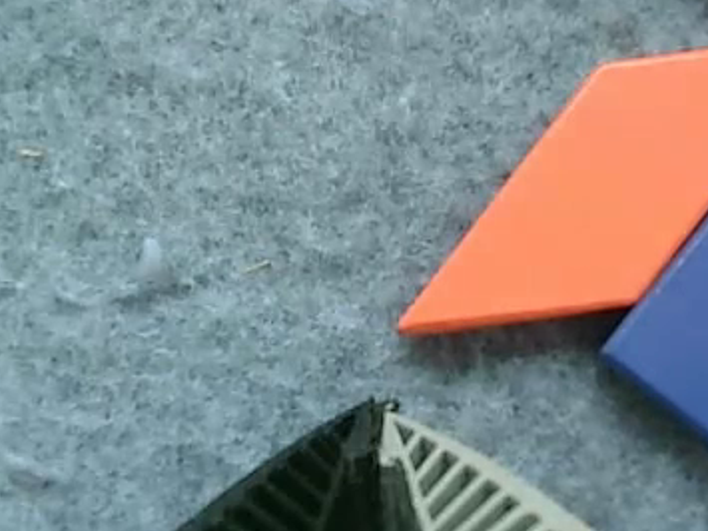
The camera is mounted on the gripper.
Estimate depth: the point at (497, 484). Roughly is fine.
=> 10 centimetres
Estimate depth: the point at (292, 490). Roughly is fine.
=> 11 centimetres
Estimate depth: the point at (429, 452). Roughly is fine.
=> 12 centimetres
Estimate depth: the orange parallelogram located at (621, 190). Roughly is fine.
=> 12 centimetres
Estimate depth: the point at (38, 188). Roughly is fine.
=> 15 centimetres
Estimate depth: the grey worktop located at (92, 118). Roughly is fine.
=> 15 centimetres
